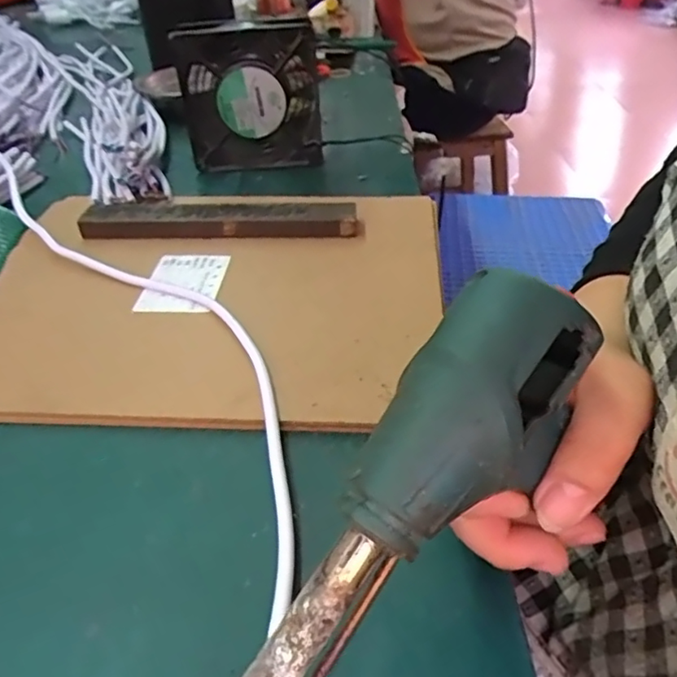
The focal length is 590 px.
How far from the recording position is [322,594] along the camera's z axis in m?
0.15

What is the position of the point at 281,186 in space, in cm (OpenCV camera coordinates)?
(-5.3, -14.3, 55.8)

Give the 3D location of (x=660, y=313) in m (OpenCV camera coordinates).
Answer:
(0.110, -0.009, 0.203)

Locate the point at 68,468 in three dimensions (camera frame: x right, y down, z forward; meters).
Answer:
(-0.126, 0.061, 0.277)

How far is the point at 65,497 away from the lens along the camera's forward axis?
265 millimetres

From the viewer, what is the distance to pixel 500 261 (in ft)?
3.61

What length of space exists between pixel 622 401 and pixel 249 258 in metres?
0.29

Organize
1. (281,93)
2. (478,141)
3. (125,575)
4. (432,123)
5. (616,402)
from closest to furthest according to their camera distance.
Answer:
(616,402), (125,575), (281,93), (432,123), (478,141)

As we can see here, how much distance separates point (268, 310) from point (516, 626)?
22.4 centimetres

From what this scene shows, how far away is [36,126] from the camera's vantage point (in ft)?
2.16

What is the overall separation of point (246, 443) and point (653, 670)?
193 mm

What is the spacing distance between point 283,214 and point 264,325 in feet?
0.38

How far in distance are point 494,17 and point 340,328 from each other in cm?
125.6

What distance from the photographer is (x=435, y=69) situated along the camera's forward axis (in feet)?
4.38

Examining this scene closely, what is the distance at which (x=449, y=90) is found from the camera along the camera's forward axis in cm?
133.7

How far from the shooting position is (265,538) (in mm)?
244

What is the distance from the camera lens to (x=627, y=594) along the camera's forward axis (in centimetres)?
25.7

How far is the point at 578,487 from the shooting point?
19.1 centimetres

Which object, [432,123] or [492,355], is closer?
[492,355]

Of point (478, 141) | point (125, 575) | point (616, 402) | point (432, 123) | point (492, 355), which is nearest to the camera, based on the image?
point (492, 355)

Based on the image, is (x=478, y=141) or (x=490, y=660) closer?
(x=490, y=660)

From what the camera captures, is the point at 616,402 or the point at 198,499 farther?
the point at 198,499

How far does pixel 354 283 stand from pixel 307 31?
0.806 ft
